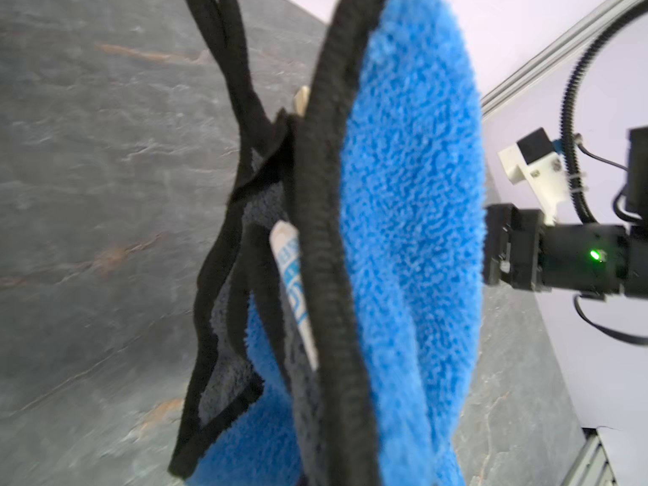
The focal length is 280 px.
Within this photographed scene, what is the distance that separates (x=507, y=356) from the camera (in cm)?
43.3

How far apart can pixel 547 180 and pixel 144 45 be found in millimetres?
368

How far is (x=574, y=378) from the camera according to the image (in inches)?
21.56

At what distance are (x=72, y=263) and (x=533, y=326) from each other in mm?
664

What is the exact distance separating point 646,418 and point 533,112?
63.1 cm

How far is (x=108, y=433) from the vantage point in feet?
0.595

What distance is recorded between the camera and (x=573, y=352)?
545mm

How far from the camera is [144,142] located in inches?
9.83

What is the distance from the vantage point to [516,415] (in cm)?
40.0

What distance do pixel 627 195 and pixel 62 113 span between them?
0.404 m

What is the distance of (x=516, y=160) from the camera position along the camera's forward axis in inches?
9.50

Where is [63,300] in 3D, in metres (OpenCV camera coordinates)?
(-0.159, 0.033, 0.193)

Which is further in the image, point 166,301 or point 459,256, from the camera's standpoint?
point 166,301

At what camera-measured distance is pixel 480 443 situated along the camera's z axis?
0.341 m

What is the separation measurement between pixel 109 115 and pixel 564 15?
31.61 inches

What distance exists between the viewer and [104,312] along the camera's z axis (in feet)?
0.657

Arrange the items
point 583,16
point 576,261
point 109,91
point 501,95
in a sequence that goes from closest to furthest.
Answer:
point 576,261 < point 109,91 < point 583,16 < point 501,95

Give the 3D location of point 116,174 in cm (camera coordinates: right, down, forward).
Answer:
(-15.5, -4.9, 23.2)

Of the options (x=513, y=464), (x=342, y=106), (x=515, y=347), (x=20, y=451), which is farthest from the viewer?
(x=515, y=347)

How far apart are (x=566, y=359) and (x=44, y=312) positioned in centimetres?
79.8

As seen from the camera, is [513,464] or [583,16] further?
[583,16]

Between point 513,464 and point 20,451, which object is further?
point 513,464

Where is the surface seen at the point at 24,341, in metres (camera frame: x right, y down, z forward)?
(-0.167, 0.052, 0.179)
